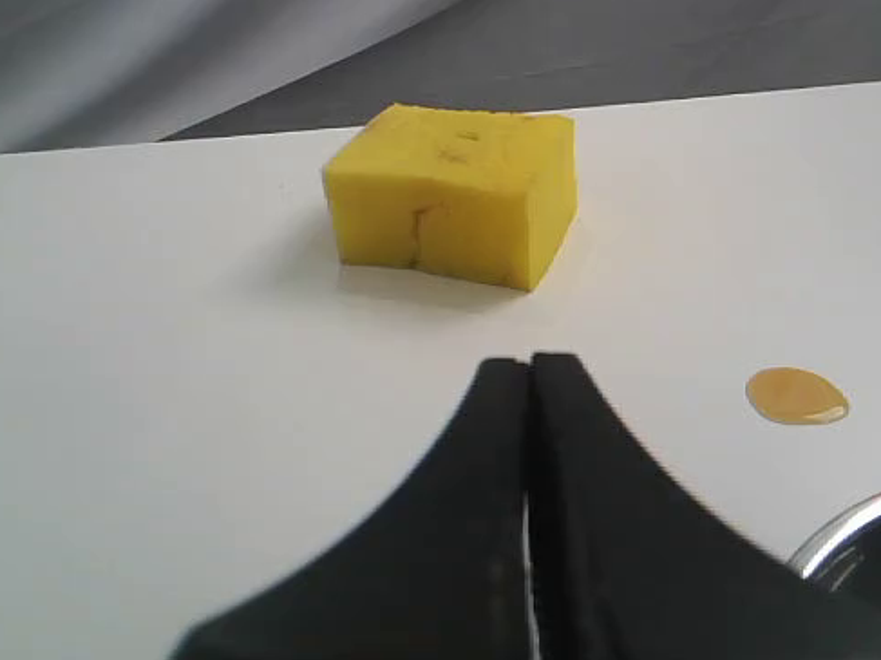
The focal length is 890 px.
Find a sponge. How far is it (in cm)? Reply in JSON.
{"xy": [454, 194], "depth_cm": 46.8}
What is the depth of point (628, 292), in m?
0.483
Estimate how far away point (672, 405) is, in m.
0.405
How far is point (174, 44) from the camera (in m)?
1.097
